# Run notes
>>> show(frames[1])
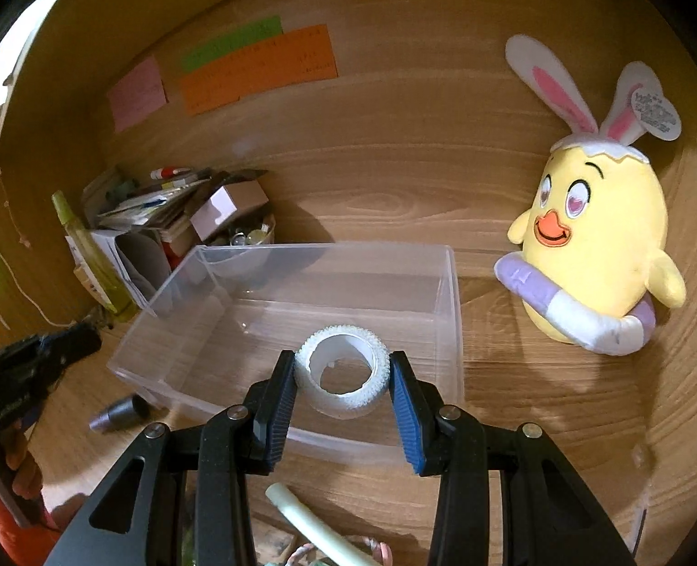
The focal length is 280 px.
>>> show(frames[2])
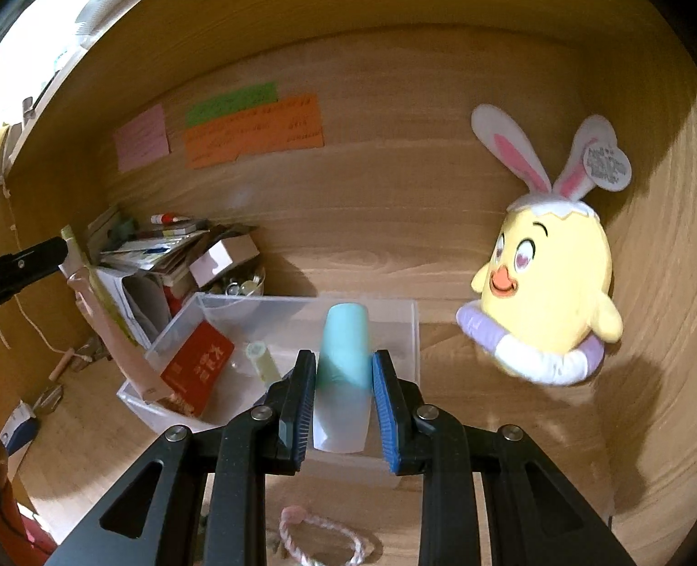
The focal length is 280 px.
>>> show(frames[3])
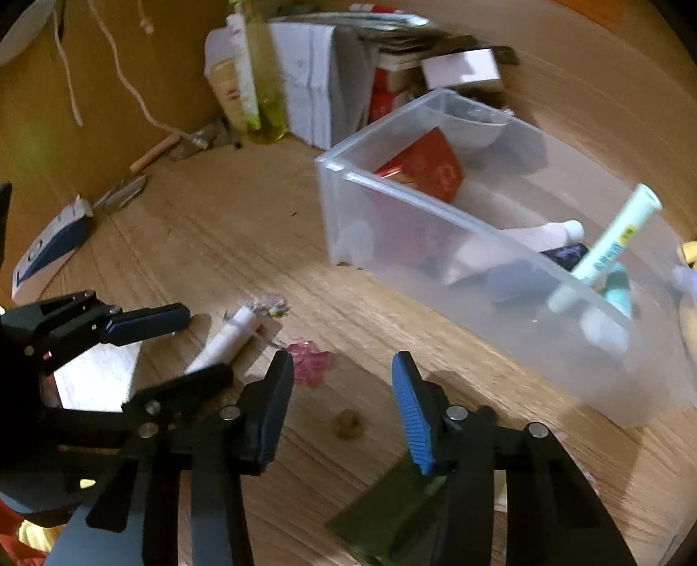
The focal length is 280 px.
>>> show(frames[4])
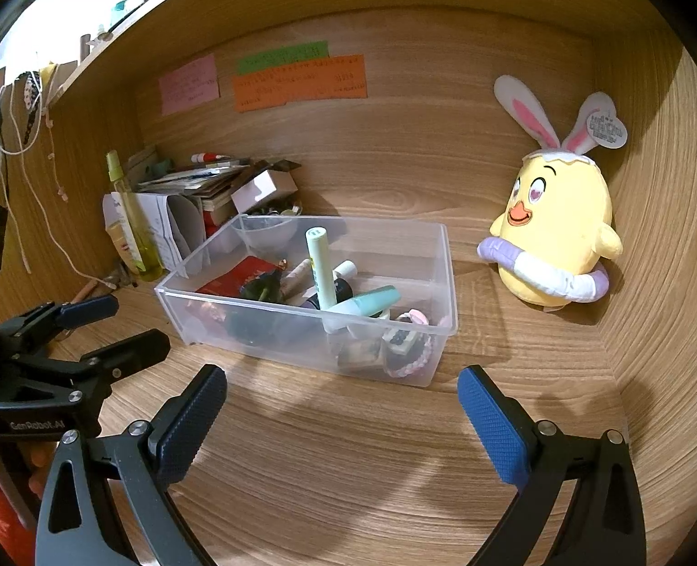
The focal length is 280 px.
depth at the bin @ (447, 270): 22.2 cm
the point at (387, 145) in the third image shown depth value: 15.4 cm
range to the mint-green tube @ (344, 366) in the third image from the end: 11.1 cm
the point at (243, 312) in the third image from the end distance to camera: 30.9 cm
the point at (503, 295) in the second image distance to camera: 22.4 cm
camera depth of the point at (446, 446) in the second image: 6.1 cm
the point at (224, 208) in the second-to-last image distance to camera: 22.1 cm
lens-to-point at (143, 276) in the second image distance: 29.5 cm
